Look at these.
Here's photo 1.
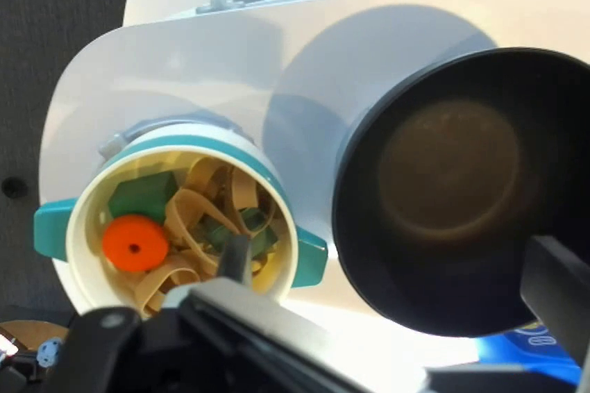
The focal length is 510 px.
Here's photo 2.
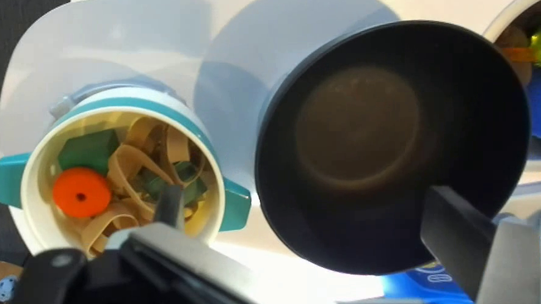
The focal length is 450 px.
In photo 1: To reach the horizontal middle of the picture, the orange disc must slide right.
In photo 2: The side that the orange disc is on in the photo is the left.
